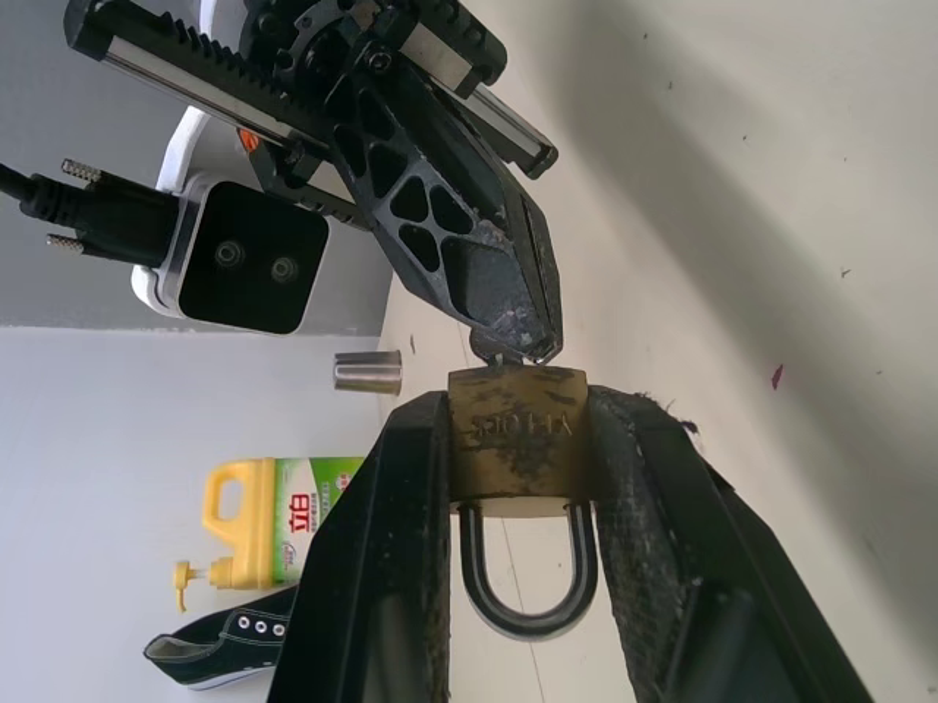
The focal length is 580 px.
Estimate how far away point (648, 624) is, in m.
0.067
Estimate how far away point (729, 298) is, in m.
0.167
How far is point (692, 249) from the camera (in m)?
0.183
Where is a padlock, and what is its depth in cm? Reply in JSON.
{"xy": [522, 447], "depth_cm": 8.9}
